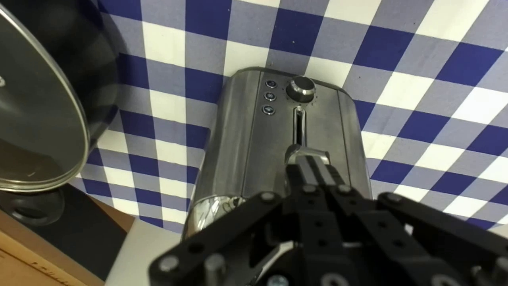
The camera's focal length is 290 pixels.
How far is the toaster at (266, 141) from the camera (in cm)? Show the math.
True size ≈ 14.9 cm
Edges: (204, 155), (358, 122)
Apparent size = √((358 - 204)² + (155 - 122)²) = 157 px
Depth = focal length · true size / apparent size = 290 · 14.9 / 157 = 27.5 cm
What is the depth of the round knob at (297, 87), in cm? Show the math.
True size ≈ 2.5 cm
Edges: (289, 83), (313, 95)
Apparent size = √((313 - 289)² + (95 - 83)²) = 27 px
Depth = focal length · true size / apparent size = 290 · 2.5 / 27 = 26.9 cm
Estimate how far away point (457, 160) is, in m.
0.38
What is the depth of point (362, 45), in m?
0.29
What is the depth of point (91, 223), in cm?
80.3
